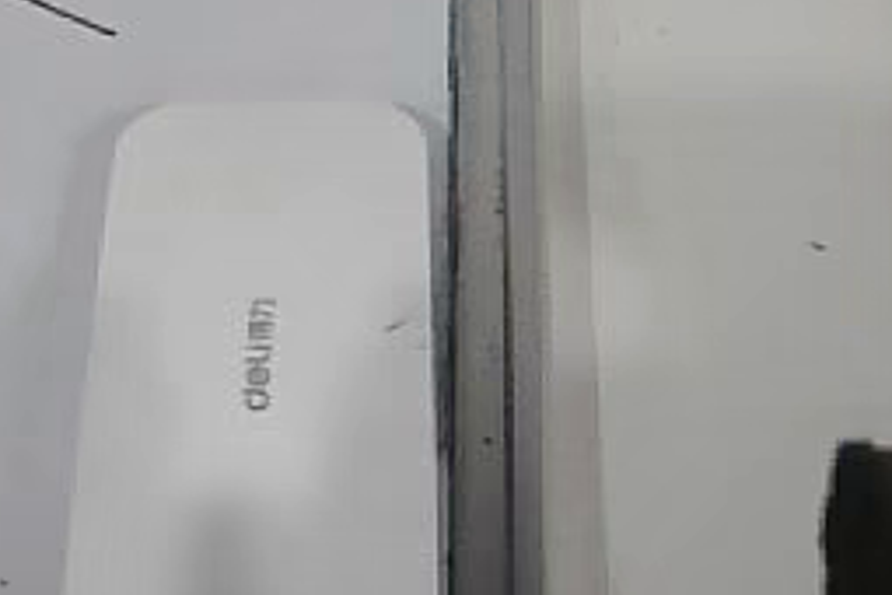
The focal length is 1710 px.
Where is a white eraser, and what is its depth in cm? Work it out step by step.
Location: (253, 446)
Endpoints: (75, 448), (442, 448)
Apparent span = 442 - 75 = 367 px
Physical span ≈ 6.0 cm
Depth = focal length * physical span / apparent span = 1710 * 6.0 / 367 = 28.0 cm
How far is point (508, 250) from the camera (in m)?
0.343
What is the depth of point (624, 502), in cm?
31.9
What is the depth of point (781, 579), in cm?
31.1
